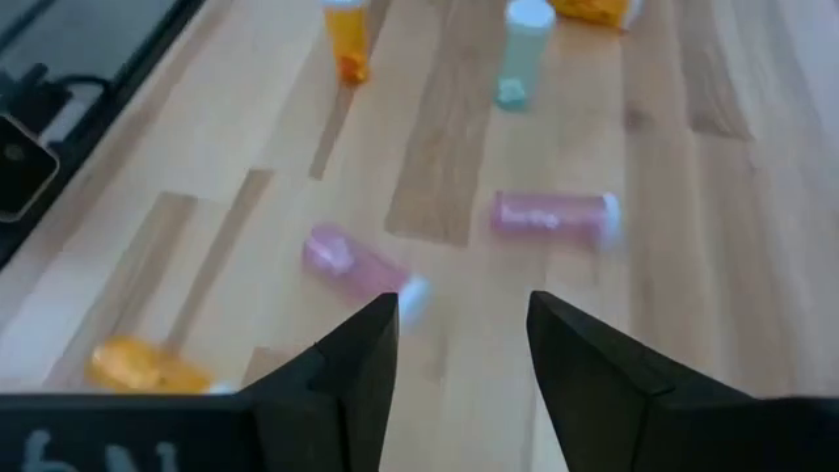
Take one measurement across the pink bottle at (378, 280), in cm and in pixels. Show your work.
Real span ≈ 7.4 cm
Edge pixels: (306, 239), (423, 307)
Apparent span = √((423 - 306)² + (307 - 239)²) = 135 px
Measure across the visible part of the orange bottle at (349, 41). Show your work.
Real span ≈ 2.1 cm
Edge pixels: (333, 43), (367, 39)
Apparent span = √((367 - 333)² + (43 - 39)²) = 34 px
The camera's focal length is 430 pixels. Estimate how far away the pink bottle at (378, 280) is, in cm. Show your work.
Depth = focal length · real span / apparent span = 430 · 7.4 / 135 = 23.6 cm
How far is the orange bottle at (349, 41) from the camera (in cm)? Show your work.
Depth = focal length · real span / apparent span = 430 · 2.1 / 34 = 26.6 cm
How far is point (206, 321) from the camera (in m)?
0.208
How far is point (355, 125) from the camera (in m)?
0.270
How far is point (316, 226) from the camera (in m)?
0.234
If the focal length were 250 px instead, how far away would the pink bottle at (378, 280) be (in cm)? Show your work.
Depth = focal length · real span / apparent span = 250 · 7.4 / 135 = 13.7 cm
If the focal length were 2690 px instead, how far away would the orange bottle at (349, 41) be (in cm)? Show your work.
Depth = focal length · real span / apparent span = 2690 · 2.1 / 34 = 166.1 cm
